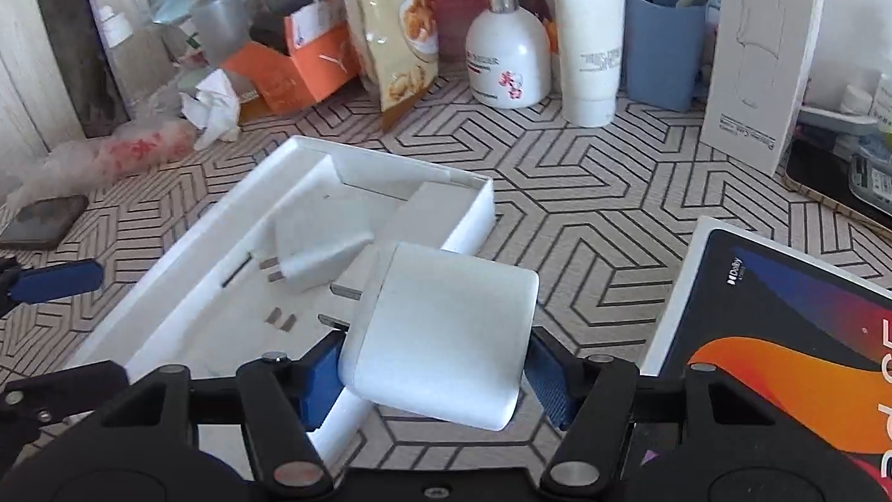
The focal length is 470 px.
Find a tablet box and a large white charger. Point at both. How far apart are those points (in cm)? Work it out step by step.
Tablet box: at (821, 362), depth: about 15.2 cm
Large white charger: at (444, 336), depth: about 12.7 cm
Offset in the image plane: about 17.5 cm
Depth offset = 15.2 - 12.7 = 2.5 cm
Straight-line distance = sqrt(offset in the image plane^2 + depth offset^2) = sqrt(17.5^2 + 2.5^2) = 17.7 cm
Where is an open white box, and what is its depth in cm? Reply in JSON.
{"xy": [294, 168], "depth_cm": 33.5}
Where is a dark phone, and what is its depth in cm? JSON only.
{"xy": [43, 221], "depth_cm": 40.4}
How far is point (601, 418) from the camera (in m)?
0.072
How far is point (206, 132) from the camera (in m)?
0.441
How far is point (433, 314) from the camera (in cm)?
13.0
